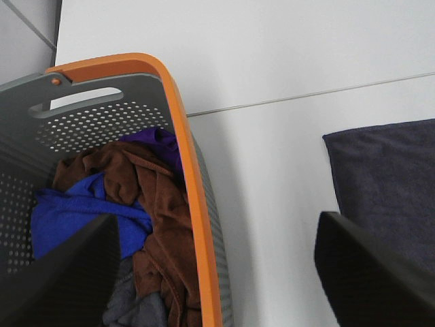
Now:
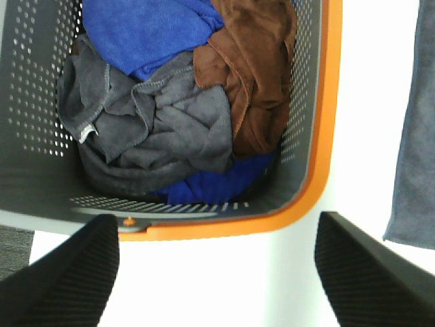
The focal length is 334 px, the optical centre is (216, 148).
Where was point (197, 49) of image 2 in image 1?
[135, 255]
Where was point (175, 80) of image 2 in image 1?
[117, 293]
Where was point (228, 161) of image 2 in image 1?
out of view
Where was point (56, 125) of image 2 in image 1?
out of view
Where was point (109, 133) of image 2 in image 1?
out of view
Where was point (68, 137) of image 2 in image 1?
out of view
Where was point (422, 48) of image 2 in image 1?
[344, 196]
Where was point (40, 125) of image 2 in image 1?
out of view
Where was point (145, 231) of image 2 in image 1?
out of view
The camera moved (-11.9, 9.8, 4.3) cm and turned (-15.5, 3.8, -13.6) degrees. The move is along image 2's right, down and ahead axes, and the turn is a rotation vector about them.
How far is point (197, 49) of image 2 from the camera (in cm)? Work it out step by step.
In image 1: (135, 255)
Lens distortion: small
With the camera's turn undone = (135, 255) rotated by (15.5, -3.8, 13.6) degrees = (103, 139)
Parallax in x = 103 − 197 = -94 px
Pixels from centre = 103 − 216 = -113 px
Depth = (focal length × move right − pixels from centre × move ahead) / parallax = (334 × (-11.9) − (-113) × 4.3) / (-94) = (-3974.6 − (-485.9)) / (-94) = -3488.7 / (-94) = 37.1 cm
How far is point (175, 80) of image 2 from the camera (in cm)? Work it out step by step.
In image 1: (117, 293)
Lens distortion: small
With the camera's turn undone = (117, 293) rotated by (15.5, -3.8, 13.6) degrees = (80, 170)
Parallax in x = 80 − 175 = -95 px
Pixels from centre = 80 − 216 = -136 px
Depth = (focal length × move right − pixels from centre × move ahead) / parallax = (334 × (-11.9) − (-136) × 4.3) / (-95) = (-3974.6 − (-584.8)) / (-95) = -3389.8 / (-95) = 35.7 cm
